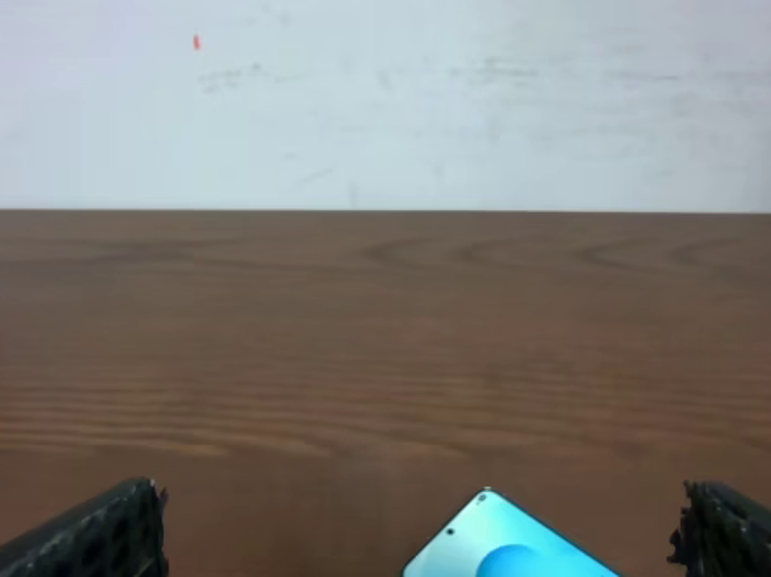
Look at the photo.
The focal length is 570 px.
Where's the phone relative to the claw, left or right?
right

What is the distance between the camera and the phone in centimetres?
roughly 25.2 centimeters

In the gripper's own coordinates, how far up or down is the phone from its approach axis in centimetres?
14.3 centimeters down

